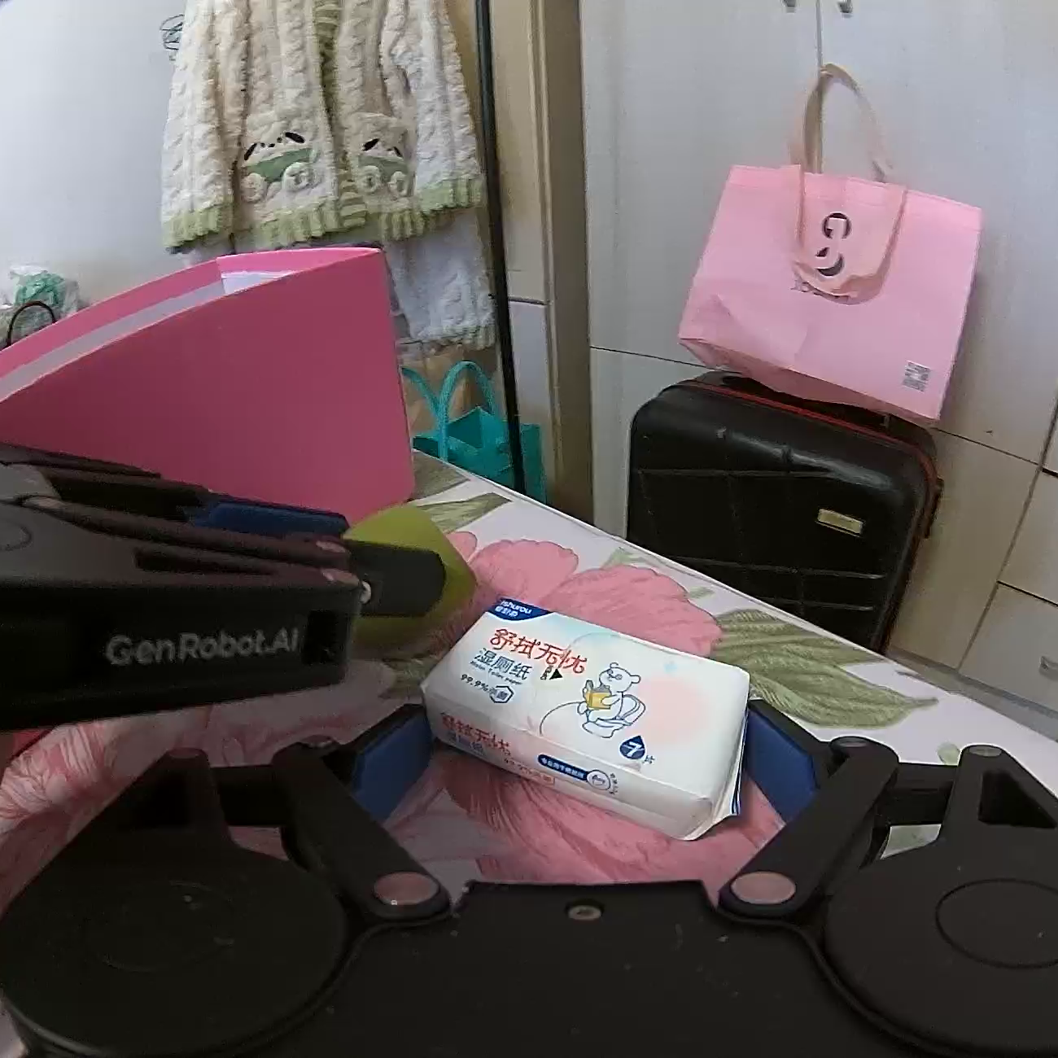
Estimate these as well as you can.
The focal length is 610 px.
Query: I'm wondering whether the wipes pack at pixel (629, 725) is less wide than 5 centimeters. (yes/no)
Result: Yes.
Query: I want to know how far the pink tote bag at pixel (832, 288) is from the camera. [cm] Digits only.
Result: 56.2
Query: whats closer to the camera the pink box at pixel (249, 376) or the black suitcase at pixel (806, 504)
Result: pink box
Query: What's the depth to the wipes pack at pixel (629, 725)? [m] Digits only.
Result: 0.126
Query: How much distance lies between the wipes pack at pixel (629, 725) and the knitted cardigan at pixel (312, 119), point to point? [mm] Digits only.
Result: 1025
